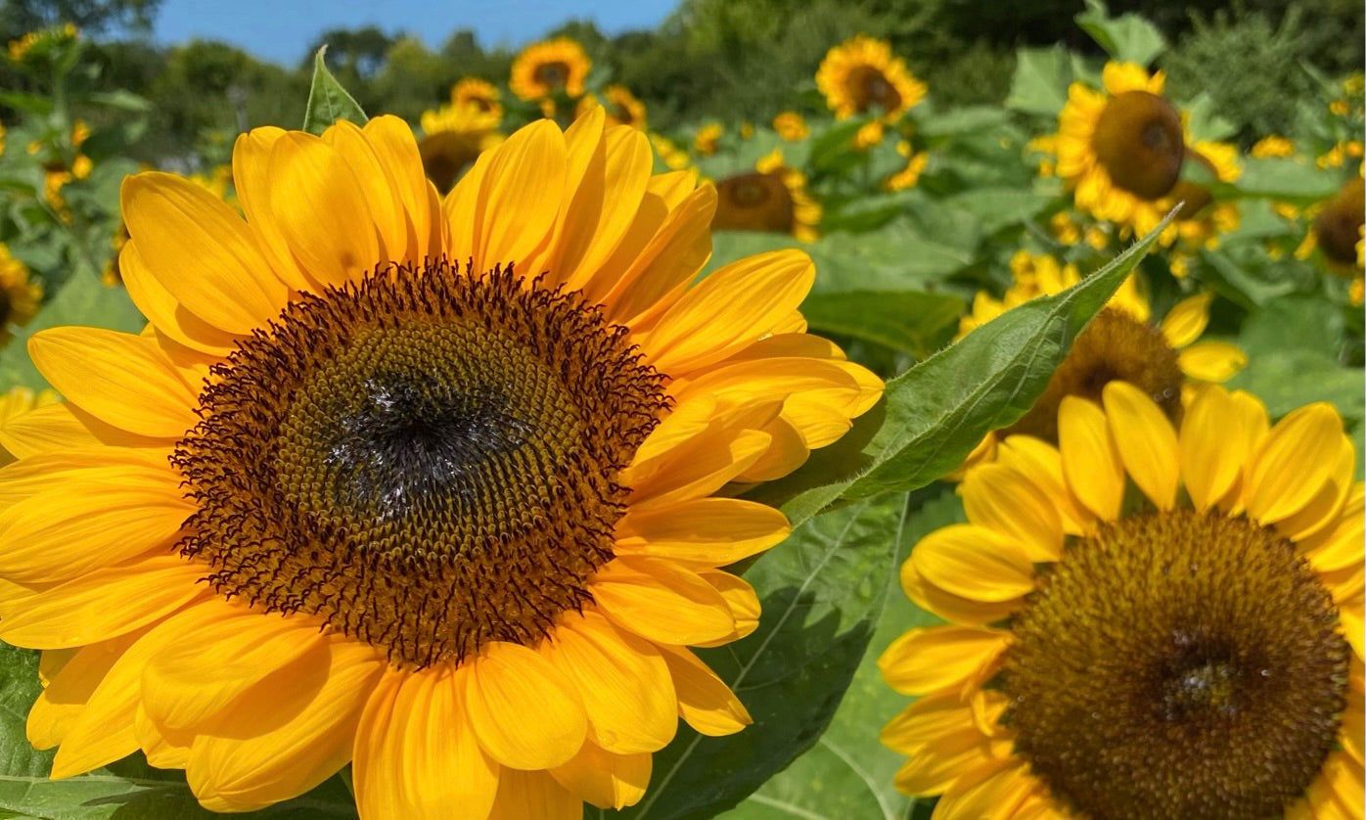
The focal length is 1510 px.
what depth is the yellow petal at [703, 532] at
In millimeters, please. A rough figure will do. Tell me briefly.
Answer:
Close to 318 mm.
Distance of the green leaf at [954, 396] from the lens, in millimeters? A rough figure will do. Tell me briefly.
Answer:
Maybe 331 mm.
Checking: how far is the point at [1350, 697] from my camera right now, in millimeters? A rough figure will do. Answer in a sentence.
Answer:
The point at [1350, 697] sits about 435 mm away.
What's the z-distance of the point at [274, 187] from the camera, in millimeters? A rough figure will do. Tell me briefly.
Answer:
Depth: 346 mm.
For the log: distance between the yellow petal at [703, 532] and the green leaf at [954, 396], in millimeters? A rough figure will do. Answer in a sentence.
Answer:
It's about 64 mm.
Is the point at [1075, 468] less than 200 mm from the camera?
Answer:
Nope
